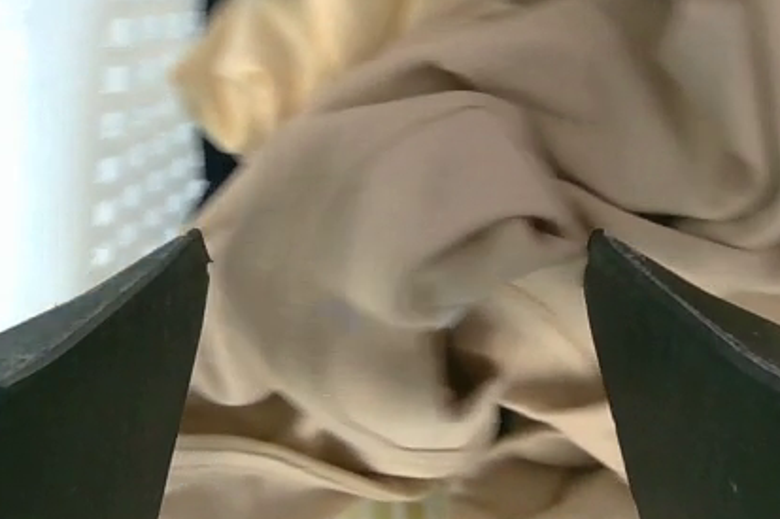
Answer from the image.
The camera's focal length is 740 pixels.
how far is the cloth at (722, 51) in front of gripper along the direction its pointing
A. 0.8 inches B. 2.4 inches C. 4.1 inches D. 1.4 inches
A. 0.8 inches
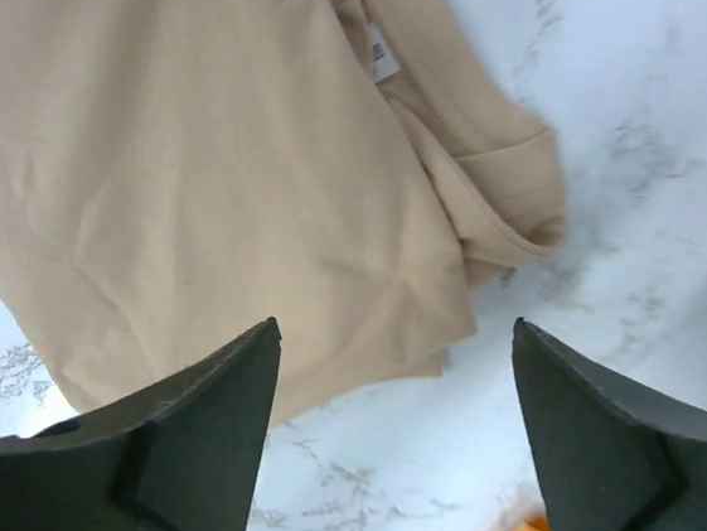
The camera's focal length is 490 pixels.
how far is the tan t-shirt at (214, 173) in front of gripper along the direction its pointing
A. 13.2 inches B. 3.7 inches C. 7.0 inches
B. 3.7 inches
